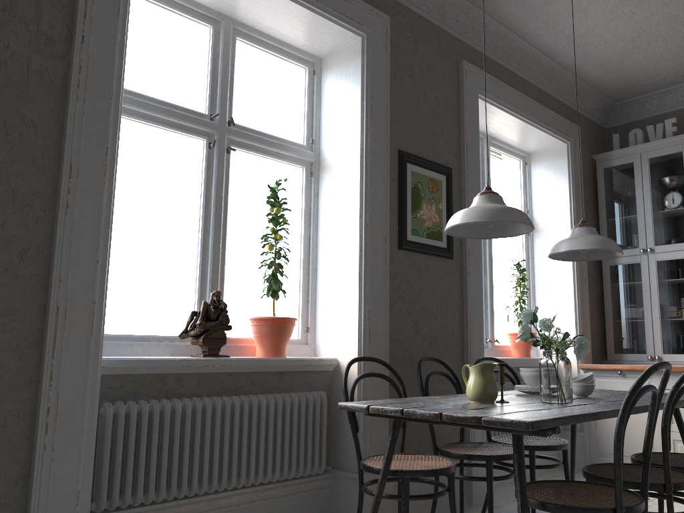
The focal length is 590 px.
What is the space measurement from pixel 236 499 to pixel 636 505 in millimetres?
1745

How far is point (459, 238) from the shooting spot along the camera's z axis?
3947 millimetres

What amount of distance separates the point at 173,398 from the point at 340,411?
945mm

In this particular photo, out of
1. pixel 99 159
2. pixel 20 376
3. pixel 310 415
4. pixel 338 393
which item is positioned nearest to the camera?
pixel 20 376

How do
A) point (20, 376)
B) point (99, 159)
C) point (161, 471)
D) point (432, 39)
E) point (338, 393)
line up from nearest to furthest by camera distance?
point (20, 376) → point (99, 159) → point (161, 471) → point (338, 393) → point (432, 39)

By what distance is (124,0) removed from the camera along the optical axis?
2451mm

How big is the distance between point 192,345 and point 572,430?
227 centimetres

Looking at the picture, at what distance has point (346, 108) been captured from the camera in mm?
3503

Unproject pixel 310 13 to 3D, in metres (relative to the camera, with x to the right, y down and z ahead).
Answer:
(-0.31, -1.33, 3.23)

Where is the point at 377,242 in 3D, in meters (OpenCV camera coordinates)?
(0.05, -0.08, 3.35)

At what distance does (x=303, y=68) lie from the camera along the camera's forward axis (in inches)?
146

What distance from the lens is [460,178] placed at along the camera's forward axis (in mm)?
4033

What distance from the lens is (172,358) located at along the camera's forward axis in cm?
263

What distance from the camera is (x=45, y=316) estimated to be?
214 cm

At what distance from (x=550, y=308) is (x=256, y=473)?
3.18 m

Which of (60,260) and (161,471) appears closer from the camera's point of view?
(60,260)

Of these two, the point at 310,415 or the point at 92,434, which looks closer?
the point at 92,434

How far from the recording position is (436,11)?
13.1 ft

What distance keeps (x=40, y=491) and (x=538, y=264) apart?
4.25 metres

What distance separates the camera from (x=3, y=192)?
82.0 inches

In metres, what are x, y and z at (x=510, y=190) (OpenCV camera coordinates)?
(2.91, -1.34, 12.03)

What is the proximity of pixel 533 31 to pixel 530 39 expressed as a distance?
102 mm

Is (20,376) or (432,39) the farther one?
(432,39)
